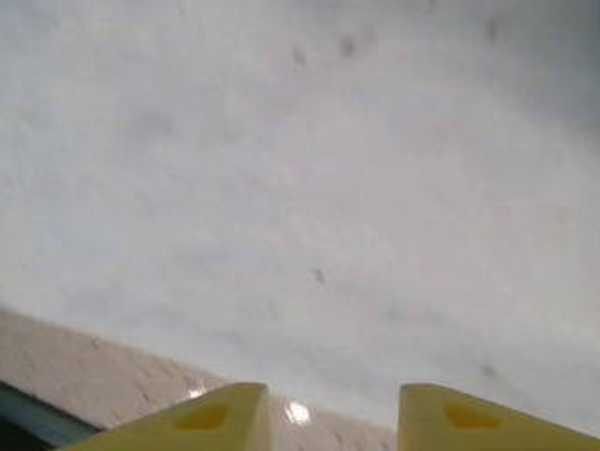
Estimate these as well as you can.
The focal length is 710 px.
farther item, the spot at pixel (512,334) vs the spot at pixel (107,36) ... spot at pixel (107,36)
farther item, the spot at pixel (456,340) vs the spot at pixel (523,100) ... spot at pixel (456,340)
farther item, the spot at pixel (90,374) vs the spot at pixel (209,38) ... spot at pixel (90,374)
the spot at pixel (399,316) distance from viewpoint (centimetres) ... 19
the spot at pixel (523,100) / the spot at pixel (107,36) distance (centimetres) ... 12
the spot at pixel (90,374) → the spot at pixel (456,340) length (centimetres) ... 18
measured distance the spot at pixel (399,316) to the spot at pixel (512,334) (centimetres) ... 3
